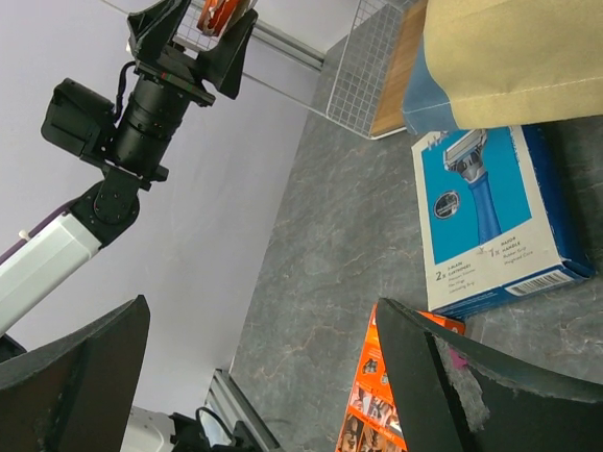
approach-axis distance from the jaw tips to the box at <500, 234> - 12.5 cm.
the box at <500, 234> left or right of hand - Right.
